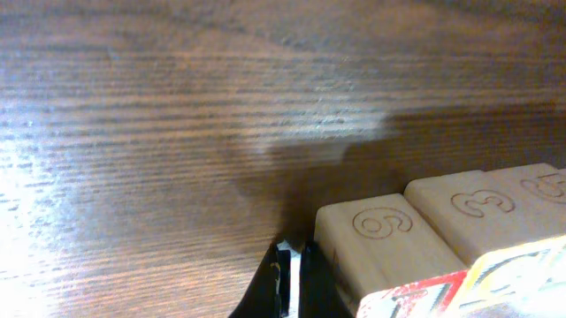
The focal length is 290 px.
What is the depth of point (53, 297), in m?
0.082
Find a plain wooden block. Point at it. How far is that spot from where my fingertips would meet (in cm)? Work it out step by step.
Where the fingertips would meet: at (280, 260), depth ≈ 9.5 cm
Plain wooden block: at (386, 251), depth ≈ 7.3 cm
Ahead = object depth - fingertip depth = 7.3 - 9.5 = -2.2 cm
Right of the fingertips ≈ 2.7 cm
Down from the fingertips ≈ -1.0 cm
Distance = √(ahead² + right² + down²) = √((-2.2)² + 2.7² + (-1.0)²) = 3.6 cm
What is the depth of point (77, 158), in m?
0.062
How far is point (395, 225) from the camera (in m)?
0.081
